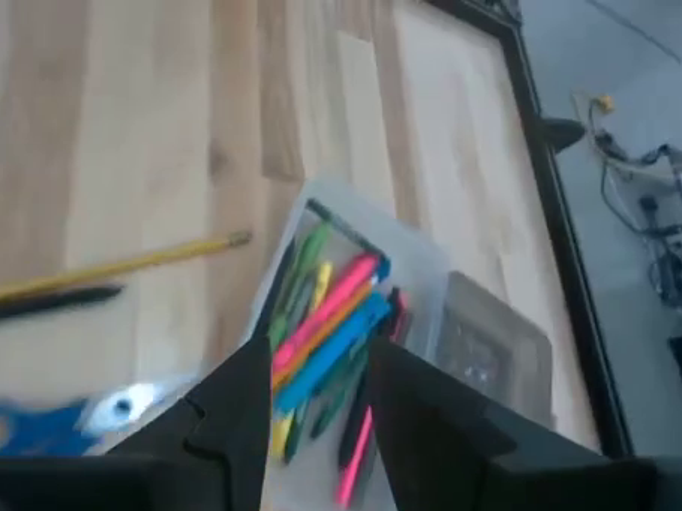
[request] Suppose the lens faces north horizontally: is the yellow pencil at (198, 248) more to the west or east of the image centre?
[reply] West.
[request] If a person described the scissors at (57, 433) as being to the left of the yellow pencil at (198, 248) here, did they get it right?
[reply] Yes.
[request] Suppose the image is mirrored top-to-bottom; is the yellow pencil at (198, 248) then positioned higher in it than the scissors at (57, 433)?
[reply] No.
